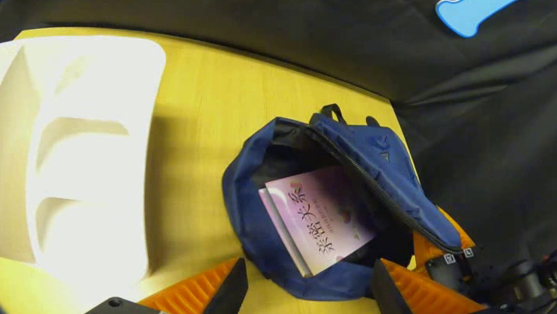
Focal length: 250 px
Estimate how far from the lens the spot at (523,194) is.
About 423 mm.
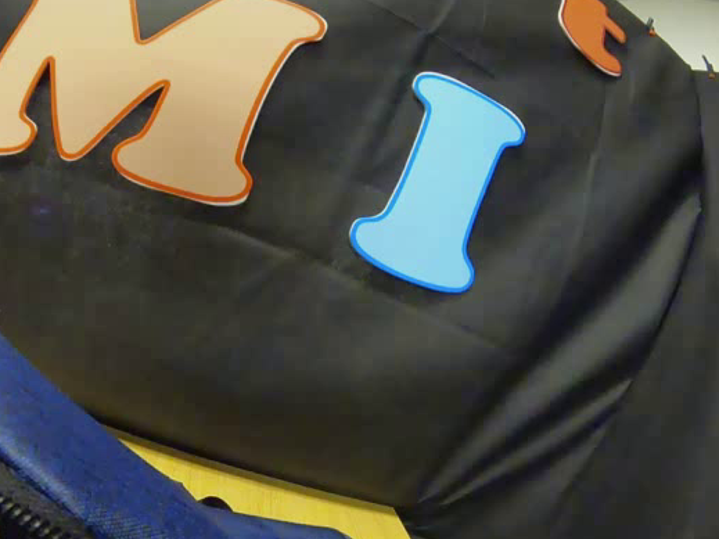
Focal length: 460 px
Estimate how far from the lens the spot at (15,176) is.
About 378 mm.
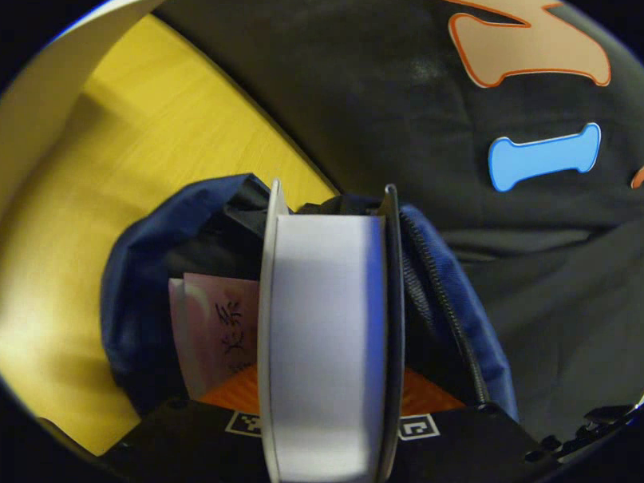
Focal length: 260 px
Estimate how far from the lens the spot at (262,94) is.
About 359 mm.
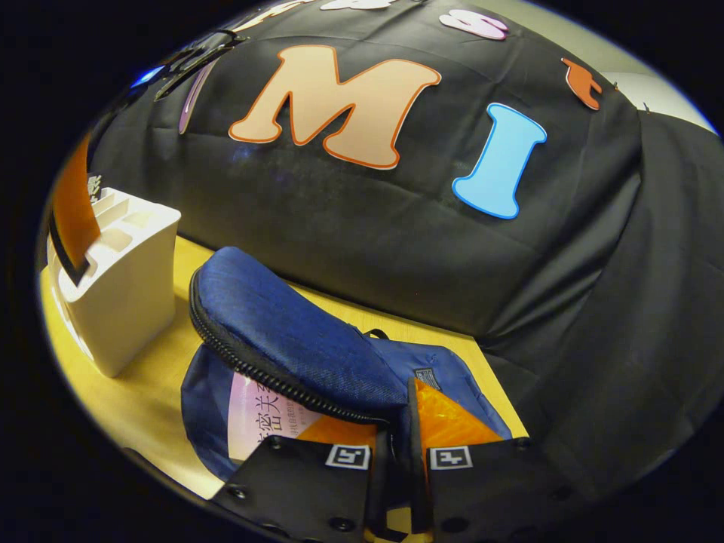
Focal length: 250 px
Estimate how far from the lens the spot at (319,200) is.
About 469 mm.
